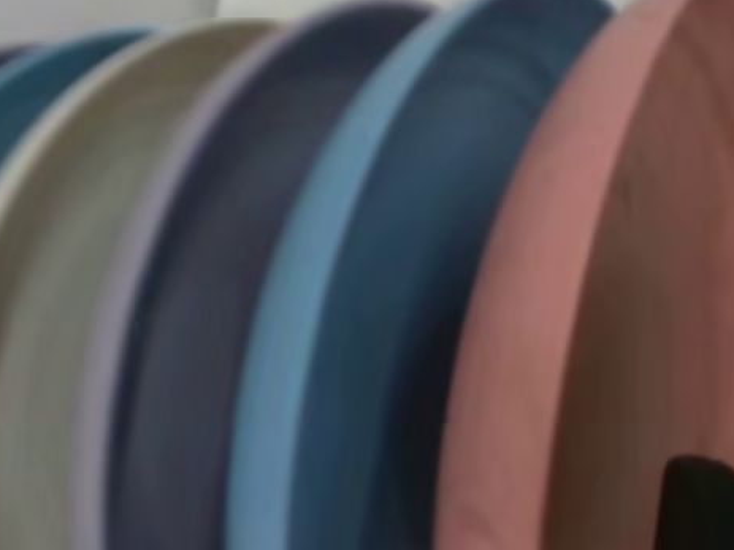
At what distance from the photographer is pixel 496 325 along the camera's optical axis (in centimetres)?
13.4

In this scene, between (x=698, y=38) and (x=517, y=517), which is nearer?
(x=517, y=517)

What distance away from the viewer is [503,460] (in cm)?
12.6

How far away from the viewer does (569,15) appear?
0.226m

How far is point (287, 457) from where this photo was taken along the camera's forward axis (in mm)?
142

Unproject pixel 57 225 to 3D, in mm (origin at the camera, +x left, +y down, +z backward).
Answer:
(67, -11, -214)

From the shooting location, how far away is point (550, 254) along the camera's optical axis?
133 mm

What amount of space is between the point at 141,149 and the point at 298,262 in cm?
9.3

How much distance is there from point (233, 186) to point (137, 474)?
58 millimetres

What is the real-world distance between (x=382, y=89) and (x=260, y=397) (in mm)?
57

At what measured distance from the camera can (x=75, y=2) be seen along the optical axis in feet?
1.333

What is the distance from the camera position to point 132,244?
0.557 ft

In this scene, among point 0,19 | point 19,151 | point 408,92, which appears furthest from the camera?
point 0,19

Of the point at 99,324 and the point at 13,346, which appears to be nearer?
the point at 99,324

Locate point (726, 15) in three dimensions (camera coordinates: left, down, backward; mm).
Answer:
(-74, -54, -202)

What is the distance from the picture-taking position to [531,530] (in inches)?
4.85

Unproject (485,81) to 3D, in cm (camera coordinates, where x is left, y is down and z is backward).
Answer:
(-2.6, -4.3, -21.6)

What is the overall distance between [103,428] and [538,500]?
7.8cm

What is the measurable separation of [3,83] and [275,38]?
0.244 feet

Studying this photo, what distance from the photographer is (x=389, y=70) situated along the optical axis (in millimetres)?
173

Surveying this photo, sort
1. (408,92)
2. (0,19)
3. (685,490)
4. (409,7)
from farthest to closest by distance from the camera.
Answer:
(0,19), (409,7), (408,92), (685,490)

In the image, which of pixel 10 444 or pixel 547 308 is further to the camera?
pixel 10 444

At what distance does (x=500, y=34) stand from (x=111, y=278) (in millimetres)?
100
